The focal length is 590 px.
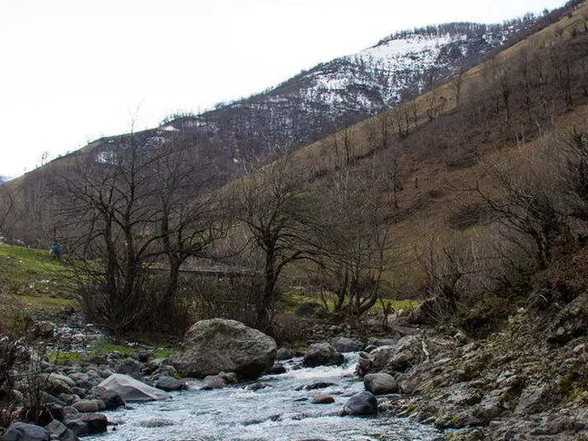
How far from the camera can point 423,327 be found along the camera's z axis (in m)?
24.0

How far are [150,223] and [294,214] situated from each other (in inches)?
226

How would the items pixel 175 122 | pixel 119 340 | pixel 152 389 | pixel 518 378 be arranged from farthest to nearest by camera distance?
1. pixel 175 122
2. pixel 119 340
3. pixel 152 389
4. pixel 518 378

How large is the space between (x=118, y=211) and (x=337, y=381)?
11150 millimetres

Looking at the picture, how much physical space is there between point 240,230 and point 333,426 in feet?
61.4

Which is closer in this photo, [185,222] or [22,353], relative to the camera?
[22,353]

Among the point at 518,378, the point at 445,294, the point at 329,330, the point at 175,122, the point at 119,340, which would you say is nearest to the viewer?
the point at 518,378

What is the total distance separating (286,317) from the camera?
84.9 ft

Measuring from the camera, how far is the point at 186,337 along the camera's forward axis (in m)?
18.5

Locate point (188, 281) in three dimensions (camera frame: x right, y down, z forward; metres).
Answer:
(-4.29, 2.49, 24.68)

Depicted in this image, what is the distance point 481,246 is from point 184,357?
14567mm

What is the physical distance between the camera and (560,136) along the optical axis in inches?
810

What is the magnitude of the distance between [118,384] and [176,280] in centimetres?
946

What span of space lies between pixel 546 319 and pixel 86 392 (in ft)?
33.4

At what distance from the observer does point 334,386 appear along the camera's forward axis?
1510 centimetres

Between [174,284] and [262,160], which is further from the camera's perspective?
[262,160]

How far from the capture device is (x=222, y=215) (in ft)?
77.5

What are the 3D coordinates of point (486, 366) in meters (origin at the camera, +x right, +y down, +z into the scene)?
(3.87, 2.95, 11.67)

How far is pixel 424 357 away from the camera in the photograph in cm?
1524

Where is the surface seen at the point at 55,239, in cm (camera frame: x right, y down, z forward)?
(-903, 72, 2323)

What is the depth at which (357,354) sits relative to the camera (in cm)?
2096

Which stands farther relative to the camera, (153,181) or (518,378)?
(153,181)

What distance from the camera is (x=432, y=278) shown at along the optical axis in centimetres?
2034
